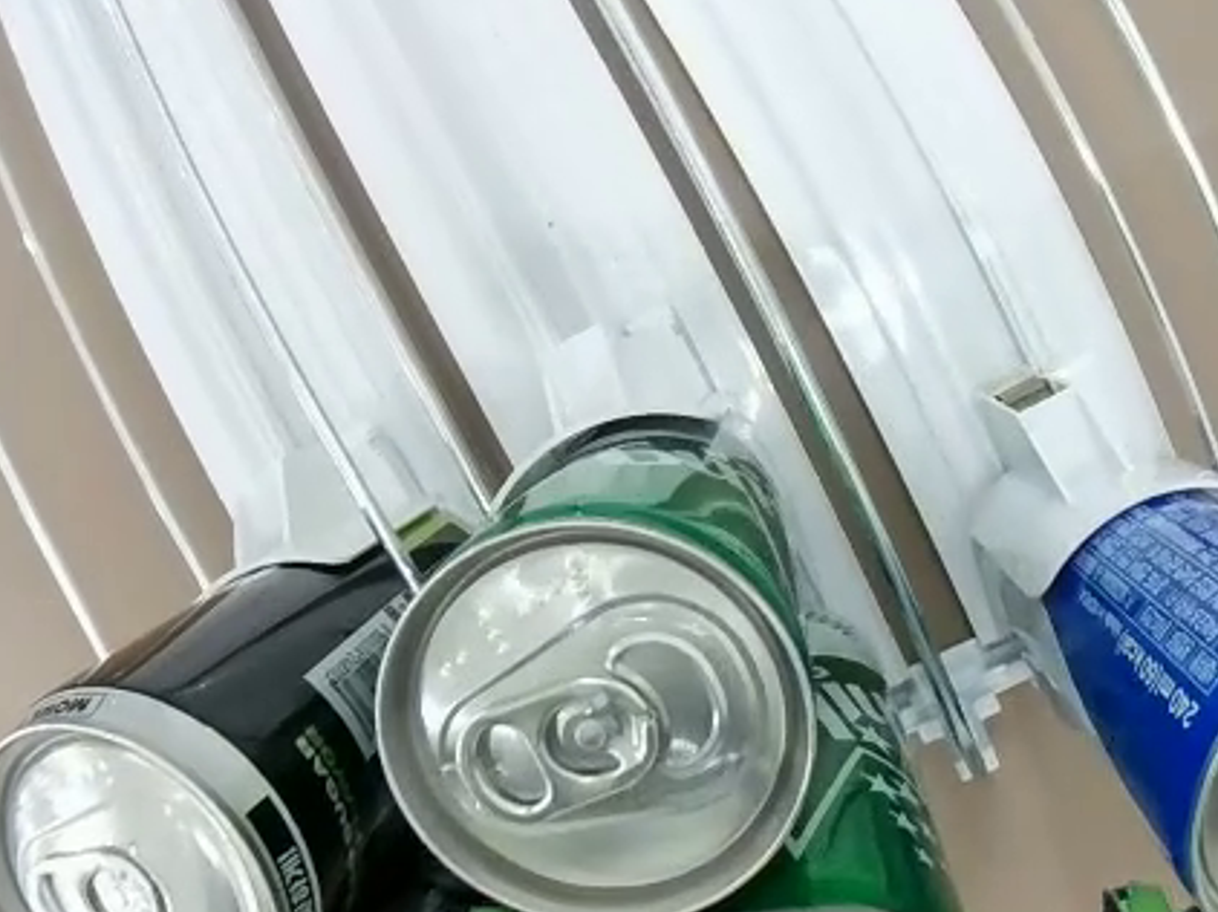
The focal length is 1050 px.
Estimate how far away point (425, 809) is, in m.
0.123
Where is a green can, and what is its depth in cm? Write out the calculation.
Pixel: (596, 691)
Edges: (378, 704), (805, 649)
Apparent span = √((805 - 378)² + (704 - 649)²) = 431 px
Real span ≈ 4.9 cm
Depth = focal length × real span / apparent span = 1050 × 4.9 / 431 = 11.9 cm
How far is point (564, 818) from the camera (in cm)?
12.2
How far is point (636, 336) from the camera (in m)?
0.232
